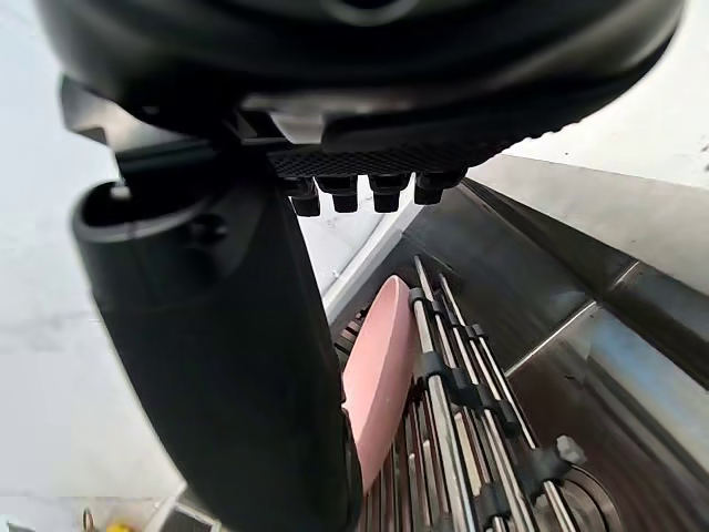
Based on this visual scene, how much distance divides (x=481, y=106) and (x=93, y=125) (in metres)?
0.062

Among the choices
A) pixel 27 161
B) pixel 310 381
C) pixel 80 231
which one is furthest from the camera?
pixel 27 161

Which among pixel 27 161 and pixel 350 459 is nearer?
pixel 350 459

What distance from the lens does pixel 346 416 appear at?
0.087 metres

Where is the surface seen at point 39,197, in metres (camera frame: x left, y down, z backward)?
(0.469, -0.105, -0.482)

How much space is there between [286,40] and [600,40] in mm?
45

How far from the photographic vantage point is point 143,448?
2.155 ft

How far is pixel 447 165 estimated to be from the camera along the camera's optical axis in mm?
74

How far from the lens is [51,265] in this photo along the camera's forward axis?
1.711 ft

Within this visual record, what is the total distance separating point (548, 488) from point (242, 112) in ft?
0.573

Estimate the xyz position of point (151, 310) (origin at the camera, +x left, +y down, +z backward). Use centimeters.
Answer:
(3.1, 0.6, -4.9)

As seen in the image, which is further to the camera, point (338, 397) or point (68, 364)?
point (68, 364)

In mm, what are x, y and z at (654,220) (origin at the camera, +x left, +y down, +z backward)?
(-151, -26, -170)

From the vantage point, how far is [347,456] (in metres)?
0.084

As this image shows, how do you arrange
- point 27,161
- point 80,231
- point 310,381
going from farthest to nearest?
point 27,161 > point 310,381 > point 80,231

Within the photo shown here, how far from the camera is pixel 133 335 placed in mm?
50

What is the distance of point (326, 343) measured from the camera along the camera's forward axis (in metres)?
0.074

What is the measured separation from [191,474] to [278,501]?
0.065 feet

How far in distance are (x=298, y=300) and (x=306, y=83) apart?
37mm

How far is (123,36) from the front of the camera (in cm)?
4.4

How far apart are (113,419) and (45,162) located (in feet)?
1.536

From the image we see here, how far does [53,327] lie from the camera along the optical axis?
22.20 inches
